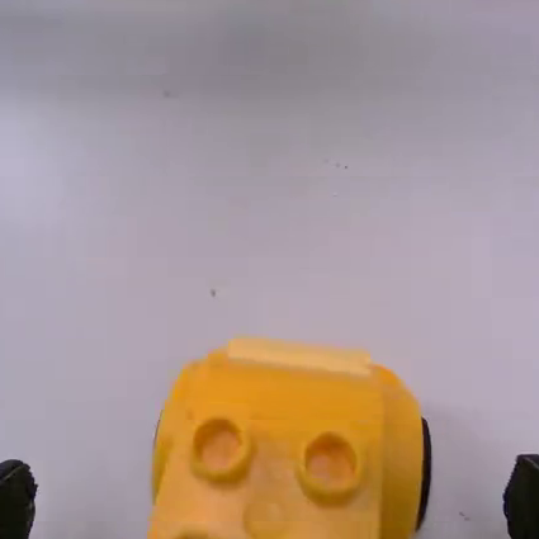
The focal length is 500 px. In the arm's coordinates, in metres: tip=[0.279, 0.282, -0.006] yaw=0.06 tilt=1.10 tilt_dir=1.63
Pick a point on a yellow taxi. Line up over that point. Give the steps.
Yellow taxi: at (277, 431)
Spot straight below the gripper: (274, 486)
Gap right in the image ≈ 0.001 m
Gap up in the image ≈ 0.003 m
Image right, in the arm's axes = (cos(yaw), sin(yaw)) = (cos(0.06), sin(0.06)) = (0.998, 0.060)
Image up, in the arm's axes = (-sin(yaw), cos(yaw)) = (-0.060, 0.998)
Move = gap right · image right + gap up · image up = 0.001 · (0.998, 0.060) + 0.003 · (-0.060, 0.998) = (0.001, 0.003) m
Goal = tip + move = (0.279, 0.282) + (0.001, 0.003) = (0.280, 0.285) m
Distance to move = √(0.001² + 0.003²) = 0.003 m
Already lined up (within 0.02 m)? 0.003 < 0.02, so yes
